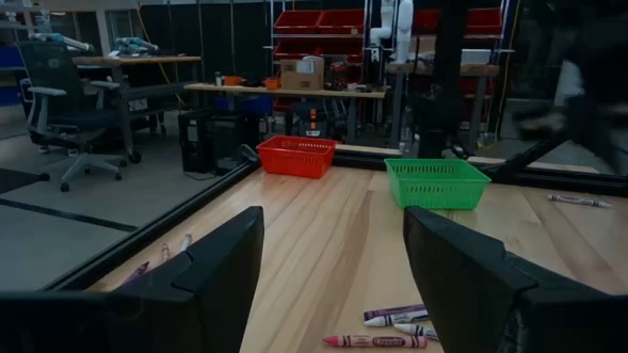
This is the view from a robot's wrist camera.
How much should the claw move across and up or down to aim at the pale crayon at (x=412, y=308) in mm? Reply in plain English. Just 95 mm right and 206 mm down.
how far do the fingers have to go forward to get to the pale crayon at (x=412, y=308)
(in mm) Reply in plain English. About 187 mm along the axis.
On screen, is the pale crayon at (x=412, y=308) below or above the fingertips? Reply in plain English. In the photo, the pale crayon at (x=412, y=308) is below the fingertips.
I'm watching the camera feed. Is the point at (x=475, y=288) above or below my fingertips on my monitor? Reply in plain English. In the photo, the point at (x=475, y=288) is below the fingertips.
